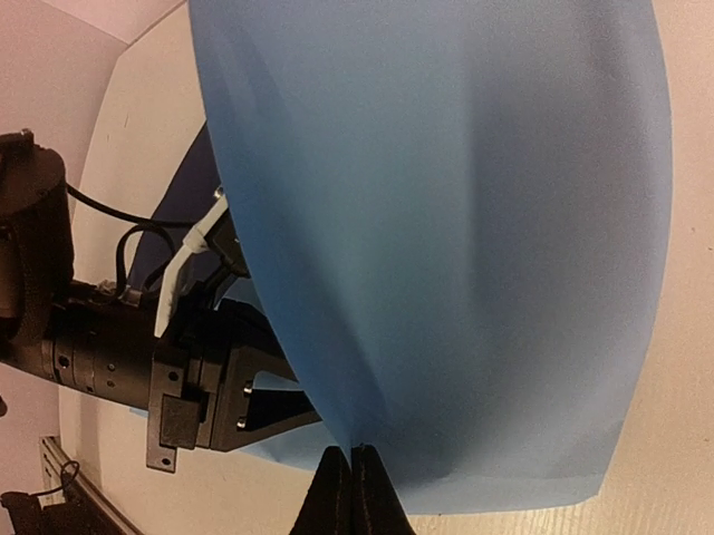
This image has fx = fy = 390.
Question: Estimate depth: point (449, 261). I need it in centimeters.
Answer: Roughly 19.0 centimeters from the viewpoint.

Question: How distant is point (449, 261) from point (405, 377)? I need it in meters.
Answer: Around 0.065 meters, point to point.

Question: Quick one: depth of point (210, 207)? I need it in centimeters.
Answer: Close to 30.6 centimeters.

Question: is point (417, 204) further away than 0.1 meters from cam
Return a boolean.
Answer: True

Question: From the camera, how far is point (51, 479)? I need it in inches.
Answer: Looks like 17.5 inches.

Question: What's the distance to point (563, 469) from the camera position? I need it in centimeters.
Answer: That's 14.7 centimeters.

